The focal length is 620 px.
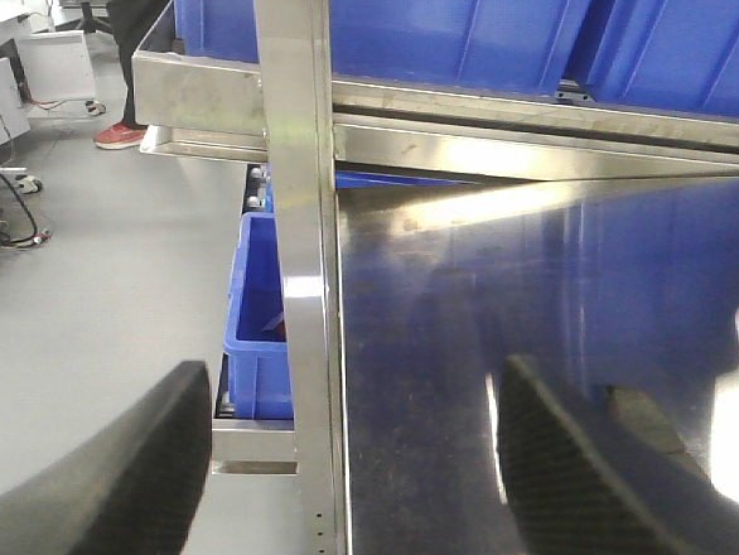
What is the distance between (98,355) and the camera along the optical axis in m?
1.489

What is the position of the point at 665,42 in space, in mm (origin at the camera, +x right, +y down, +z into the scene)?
(319, -255, 670)

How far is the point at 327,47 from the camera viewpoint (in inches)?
20.03

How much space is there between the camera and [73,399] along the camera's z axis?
1381 mm

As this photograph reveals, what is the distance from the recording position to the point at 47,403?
137.3 cm

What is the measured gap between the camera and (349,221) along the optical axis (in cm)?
59.1

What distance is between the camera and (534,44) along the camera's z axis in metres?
0.639

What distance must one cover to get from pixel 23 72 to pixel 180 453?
9.889 feet

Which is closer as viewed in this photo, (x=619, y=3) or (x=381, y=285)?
(x=381, y=285)

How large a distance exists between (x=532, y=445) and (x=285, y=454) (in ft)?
2.657

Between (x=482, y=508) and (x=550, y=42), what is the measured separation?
485 mm

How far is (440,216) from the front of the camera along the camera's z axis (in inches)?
23.56

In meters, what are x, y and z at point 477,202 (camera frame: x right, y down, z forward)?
(0.108, -0.076, 0.624)

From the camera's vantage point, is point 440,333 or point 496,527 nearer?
point 496,527

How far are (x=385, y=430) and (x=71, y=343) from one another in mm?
1357

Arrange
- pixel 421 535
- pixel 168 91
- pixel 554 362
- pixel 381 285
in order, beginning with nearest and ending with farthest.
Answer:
pixel 421 535
pixel 554 362
pixel 381 285
pixel 168 91

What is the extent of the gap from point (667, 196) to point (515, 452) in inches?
23.97

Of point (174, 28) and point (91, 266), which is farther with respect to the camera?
point (91, 266)

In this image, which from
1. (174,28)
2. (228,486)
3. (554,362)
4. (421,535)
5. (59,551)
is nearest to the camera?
(59,551)

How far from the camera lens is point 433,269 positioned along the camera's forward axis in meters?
0.530

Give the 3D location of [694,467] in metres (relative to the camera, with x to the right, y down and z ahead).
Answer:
(0.186, 0.108, 0.369)

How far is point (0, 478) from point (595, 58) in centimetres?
127.0

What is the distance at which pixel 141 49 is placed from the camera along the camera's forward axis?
23.31 inches
